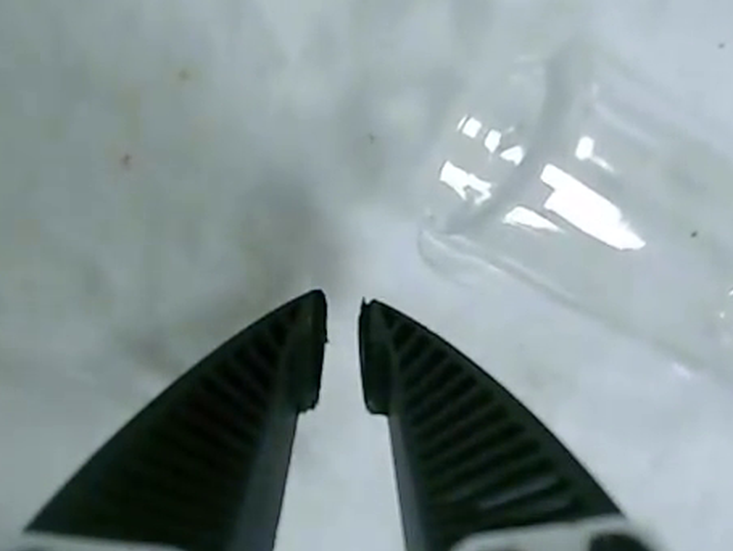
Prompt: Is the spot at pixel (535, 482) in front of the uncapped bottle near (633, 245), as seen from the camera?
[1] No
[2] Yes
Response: 2

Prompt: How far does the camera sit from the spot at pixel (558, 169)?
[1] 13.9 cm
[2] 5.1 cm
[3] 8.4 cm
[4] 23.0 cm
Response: 1

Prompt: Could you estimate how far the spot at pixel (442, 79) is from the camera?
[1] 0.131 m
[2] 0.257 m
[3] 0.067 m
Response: 1

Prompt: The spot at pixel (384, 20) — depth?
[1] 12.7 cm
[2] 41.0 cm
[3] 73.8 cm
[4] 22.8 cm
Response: 1

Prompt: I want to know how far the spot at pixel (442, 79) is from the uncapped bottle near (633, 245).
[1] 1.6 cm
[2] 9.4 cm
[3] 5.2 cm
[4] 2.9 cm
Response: 3

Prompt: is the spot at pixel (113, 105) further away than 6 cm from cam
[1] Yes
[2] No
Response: 1

